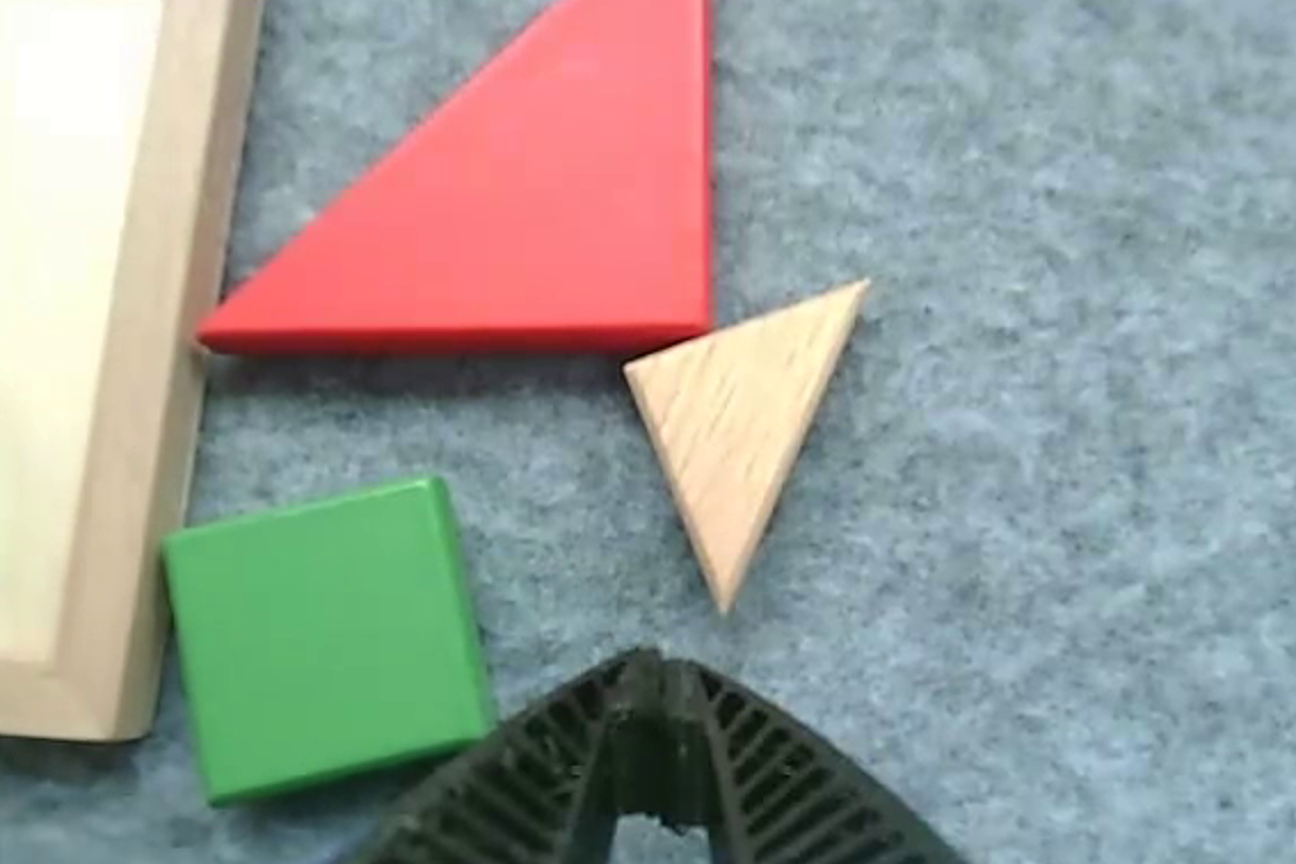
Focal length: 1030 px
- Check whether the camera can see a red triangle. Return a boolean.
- true
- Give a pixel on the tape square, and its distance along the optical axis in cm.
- can't see any tape square
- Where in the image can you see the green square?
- column 325, row 629
